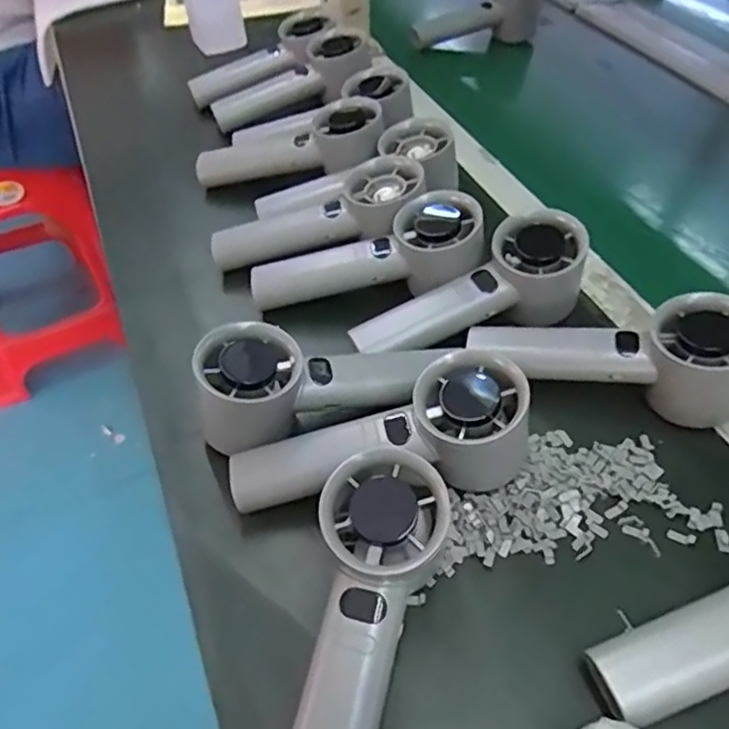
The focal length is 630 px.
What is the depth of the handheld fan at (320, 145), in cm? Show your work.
Edges: (203, 186), (383, 118)
Actual span ≈ 16.0 cm
Span in the image = √((383 − 203)² + (186 − 118)²) = 192 px
Depth = focal length × actual span / span in the image = 630 × 16.0 / 192 = 52.5 cm
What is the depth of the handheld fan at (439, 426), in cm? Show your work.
Edges: (229, 460), (528, 433)
Actual span ≈ 15.7 cm
Span in the image = √((528 − 229)² + (460 − 433)²) = 300 px
Depth = focal length × actual span / span in the image = 630 × 15.7 / 300 = 33.0 cm
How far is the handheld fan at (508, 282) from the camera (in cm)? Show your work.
Edges: (351, 329), (580, 289)
Actual span ≈ 15.1 cm
Span in the image = √((580 − 351)² + (329 − 289)²) = 232 px
Depth = focal length × actual span / span in the image = 630 × 15.1 / 232 = 41.0 cm
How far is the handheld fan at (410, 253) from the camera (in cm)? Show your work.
Edges: (259, 310), (483, 213)
Actual span ≈ 16.6 cm
Span in the image = √((483 − 259)² + (310 − 213)²) = 244 px
Depth = focal length × actual span / span in the image = 630 × 16.6 / 244 = 42.9 cm
